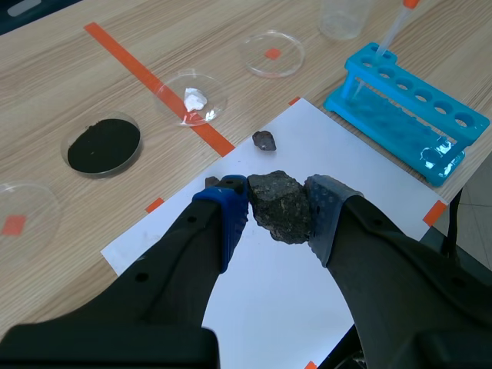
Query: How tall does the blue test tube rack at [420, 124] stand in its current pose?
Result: around 7.3 centimeters
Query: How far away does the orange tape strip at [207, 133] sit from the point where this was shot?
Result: around 36.2 centimeters
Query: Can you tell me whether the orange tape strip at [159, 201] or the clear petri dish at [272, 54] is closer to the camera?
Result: the orange tape strip
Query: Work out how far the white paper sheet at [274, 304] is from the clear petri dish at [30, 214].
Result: around 26.2 centimeters
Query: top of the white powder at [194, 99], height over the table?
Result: around 1.7 centimeters
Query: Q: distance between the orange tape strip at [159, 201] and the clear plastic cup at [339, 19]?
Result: around 35.7 centimeters
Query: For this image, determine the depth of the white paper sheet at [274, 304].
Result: around 27.1 centimeters
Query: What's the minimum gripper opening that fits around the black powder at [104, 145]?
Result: around 8.1 centimeters
